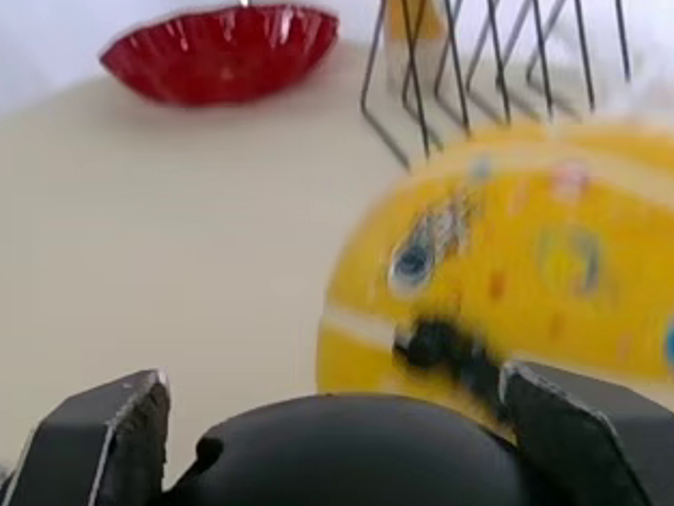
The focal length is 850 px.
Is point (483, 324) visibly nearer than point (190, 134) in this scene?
Yes

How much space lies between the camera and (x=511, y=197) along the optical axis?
26.5 cm

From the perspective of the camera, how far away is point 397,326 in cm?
26.5

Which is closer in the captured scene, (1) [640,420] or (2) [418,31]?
(1) [640,420]

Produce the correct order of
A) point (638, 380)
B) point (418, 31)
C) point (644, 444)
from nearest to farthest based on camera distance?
point (644, 444)
point (638, 380)
point (418, 31)

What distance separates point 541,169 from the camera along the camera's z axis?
0.267 meters

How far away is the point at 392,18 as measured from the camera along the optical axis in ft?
2.435

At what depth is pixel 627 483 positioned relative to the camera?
0.234 feet

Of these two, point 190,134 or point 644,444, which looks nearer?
point 644,444

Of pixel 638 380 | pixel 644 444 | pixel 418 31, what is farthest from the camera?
pixel 418 31

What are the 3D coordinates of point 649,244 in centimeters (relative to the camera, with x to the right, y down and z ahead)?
(8.7, -0.2, 24.7)

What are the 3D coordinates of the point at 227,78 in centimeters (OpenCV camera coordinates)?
(-10.2, -15.7, 78.1)

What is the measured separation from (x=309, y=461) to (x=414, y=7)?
2.272 ft

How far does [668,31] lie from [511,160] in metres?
0.587

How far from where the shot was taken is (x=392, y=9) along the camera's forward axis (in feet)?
2.427

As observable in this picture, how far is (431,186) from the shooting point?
0.286 metres

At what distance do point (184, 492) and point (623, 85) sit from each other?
71.3 cm

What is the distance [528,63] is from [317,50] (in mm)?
190

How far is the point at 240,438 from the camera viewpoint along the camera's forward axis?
84 mm

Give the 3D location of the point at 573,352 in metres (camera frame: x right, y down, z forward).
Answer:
(0.066, 0.028, 0.241)

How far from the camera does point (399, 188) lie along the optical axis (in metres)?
0.302

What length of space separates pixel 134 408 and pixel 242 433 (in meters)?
0.011
